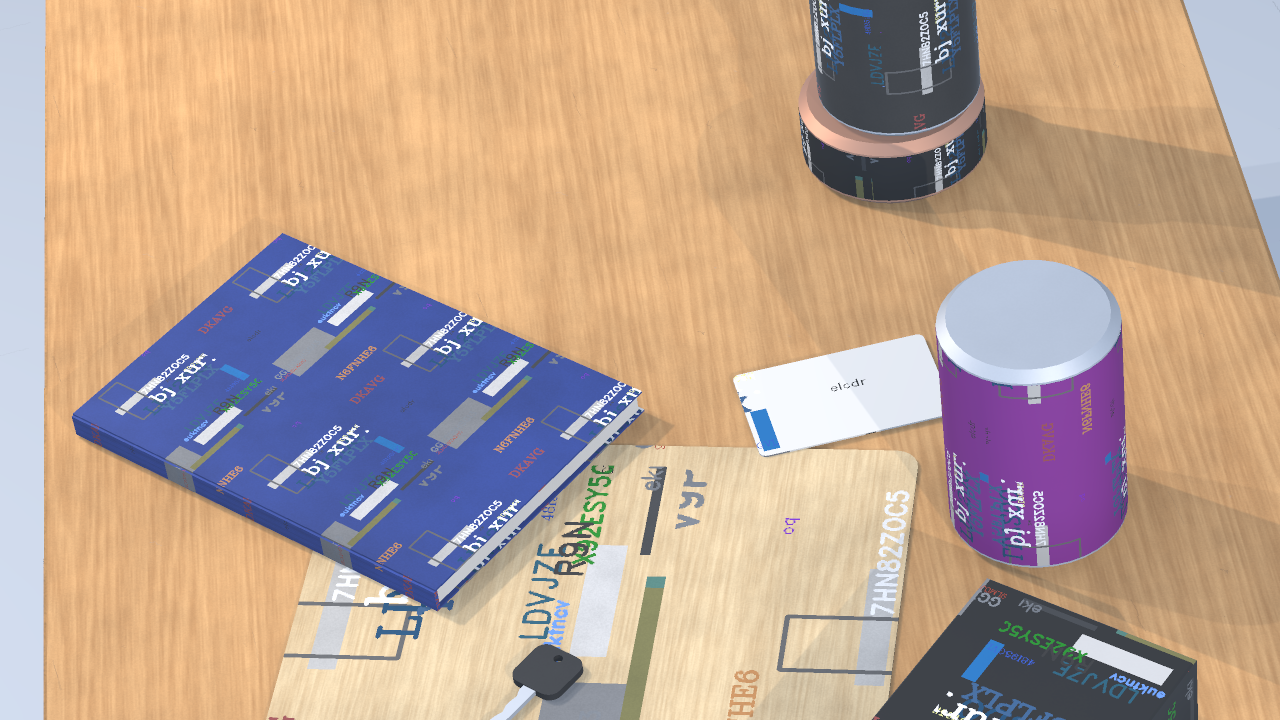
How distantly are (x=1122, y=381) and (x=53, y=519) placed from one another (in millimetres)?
466

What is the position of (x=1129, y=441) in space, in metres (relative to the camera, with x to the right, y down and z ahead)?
(0.207, 0.034, 1.747)

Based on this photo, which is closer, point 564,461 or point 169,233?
point 564,461

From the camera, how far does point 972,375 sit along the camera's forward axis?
1.63 m

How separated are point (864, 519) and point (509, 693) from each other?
0.559 feet

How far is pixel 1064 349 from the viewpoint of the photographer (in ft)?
5.35

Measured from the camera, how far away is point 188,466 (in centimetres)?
177.8

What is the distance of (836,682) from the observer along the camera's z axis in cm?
166.0

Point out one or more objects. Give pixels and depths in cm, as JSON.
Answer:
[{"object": "key", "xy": [542, 677], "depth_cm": 167.4}, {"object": "can", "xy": [1033, 412], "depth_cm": 163.4}]

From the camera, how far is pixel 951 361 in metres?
1.64

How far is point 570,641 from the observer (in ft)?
5.55

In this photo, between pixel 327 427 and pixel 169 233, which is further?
pixel 169 233

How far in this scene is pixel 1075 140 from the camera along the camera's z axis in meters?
1.90

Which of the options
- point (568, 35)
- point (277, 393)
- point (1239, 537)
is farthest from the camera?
point (568, 35)

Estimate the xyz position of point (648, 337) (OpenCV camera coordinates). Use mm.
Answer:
(4, -10, 1829)

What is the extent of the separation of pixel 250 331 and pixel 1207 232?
1.405 feet

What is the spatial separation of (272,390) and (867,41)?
0.30m

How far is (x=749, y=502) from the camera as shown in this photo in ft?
5.71
